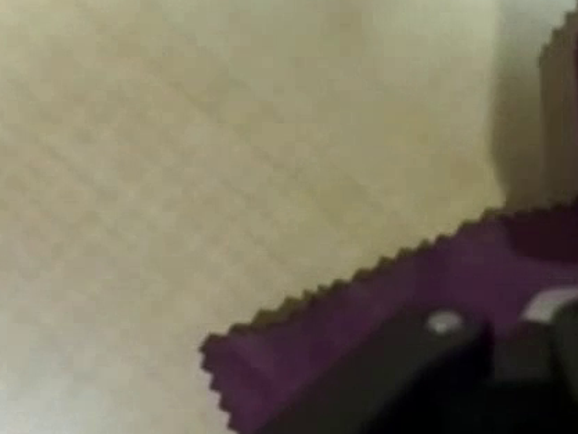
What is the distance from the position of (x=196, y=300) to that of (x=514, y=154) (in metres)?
0.060

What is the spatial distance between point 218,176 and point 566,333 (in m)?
0.075

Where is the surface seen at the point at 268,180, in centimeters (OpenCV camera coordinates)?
(-0.3, -0.6, 17.7)

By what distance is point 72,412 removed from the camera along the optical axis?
0.186 metres

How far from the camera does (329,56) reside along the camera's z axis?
172 millimetres

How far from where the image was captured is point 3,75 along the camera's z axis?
0.576 feet

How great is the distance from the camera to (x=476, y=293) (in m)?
0.171

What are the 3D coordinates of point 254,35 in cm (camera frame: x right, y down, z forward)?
(-0.5, -3.0, 17.2)

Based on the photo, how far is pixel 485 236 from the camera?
17.3cm

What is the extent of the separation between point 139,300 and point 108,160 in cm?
2.4

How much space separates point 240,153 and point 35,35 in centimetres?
3.7

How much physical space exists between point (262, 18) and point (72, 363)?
67 mm

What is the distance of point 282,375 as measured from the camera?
0.581 feet

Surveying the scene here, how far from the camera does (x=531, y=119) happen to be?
173 millimetres

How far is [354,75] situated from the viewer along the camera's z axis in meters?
0.173

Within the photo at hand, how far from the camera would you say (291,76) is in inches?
6.83

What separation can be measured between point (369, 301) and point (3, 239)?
0.199 feet

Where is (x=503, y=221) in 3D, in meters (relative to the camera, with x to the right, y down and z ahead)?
(0.037, 0.001, 0.173)
